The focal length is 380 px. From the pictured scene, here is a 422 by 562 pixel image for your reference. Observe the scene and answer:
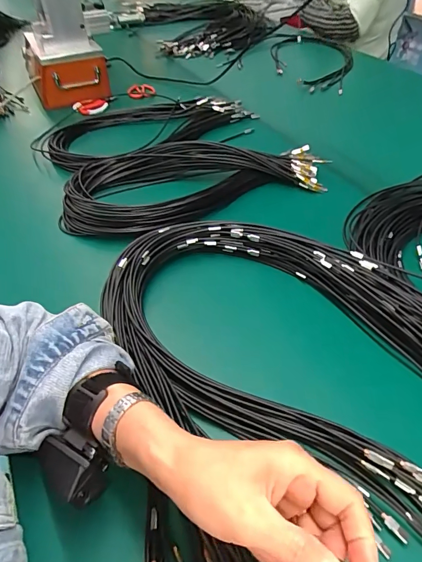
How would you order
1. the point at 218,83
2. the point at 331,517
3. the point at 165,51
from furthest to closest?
the point at 165,51, the point at 218,83, the point at 331,517

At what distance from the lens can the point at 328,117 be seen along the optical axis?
116.4 centimetres

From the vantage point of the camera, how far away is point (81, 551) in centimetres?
32.3

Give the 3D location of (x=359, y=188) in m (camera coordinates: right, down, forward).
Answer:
(0.266, -0.166, 0.683)

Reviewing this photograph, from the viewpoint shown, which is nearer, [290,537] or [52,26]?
[290,537]

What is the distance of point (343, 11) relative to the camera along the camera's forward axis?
55.90 inches

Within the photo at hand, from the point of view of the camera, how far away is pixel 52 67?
3.067ft

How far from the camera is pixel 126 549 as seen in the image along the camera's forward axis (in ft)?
1.072

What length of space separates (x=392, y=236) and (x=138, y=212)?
0.385m

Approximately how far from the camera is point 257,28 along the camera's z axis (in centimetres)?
148.1

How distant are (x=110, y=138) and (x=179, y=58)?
0.560 metres

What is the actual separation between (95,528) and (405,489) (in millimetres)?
274

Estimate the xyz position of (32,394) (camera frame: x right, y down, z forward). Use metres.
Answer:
(-0.142, 0.091, 0.302)

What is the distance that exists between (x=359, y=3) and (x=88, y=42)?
0.980m

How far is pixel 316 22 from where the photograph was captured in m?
1.593

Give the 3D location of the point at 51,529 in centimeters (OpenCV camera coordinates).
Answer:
(-13.7, 21.4, 32.7)

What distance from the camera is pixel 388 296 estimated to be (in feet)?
1.450

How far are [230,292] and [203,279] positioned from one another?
0.150 ft

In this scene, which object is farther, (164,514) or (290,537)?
(164,514)

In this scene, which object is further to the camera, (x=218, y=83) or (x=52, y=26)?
(x=218, y=83)

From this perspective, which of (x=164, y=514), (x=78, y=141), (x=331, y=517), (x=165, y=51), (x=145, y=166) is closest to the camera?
(x=331, y=517)

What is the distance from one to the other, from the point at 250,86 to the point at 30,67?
0.609m

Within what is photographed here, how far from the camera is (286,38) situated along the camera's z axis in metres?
1.441
